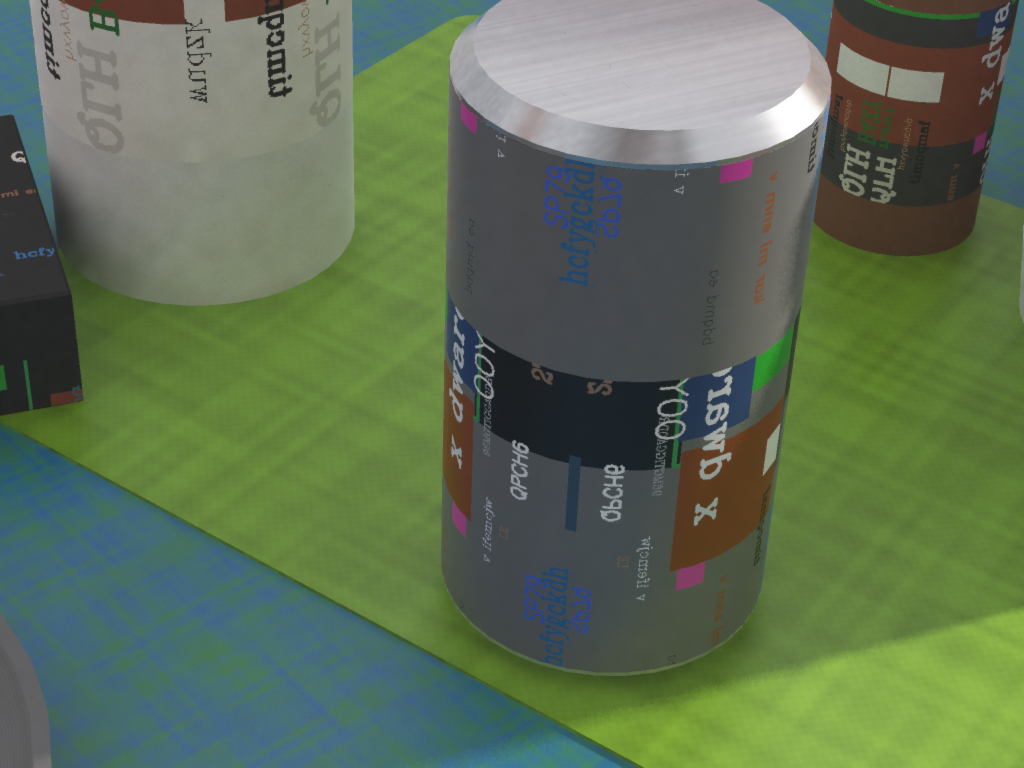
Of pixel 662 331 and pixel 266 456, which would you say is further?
pixel 266 456

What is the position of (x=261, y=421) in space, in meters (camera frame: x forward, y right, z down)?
(0.468, -0.056, 0.008)

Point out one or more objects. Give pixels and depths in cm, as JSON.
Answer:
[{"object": "can", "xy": [621, 319], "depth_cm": 35.1}]

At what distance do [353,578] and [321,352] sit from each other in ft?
0.262

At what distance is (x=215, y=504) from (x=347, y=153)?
0.359 ft

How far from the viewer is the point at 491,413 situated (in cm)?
37.6

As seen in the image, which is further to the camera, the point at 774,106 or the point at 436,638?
the point at 436,638

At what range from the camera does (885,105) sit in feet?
1.668

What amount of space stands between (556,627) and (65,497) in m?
0.118

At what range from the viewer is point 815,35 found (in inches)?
24.88

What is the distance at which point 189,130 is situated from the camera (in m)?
0.475

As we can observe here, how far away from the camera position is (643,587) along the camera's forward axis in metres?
0.388

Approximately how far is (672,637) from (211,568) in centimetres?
9.9

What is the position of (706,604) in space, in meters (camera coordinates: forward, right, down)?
(0.397, 0.037, 0.042)

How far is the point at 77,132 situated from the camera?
19.10 inches

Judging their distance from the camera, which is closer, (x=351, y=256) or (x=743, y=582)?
(x=743, y=582)

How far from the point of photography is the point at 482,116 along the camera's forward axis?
1.128 ft

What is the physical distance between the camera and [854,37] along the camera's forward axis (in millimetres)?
506
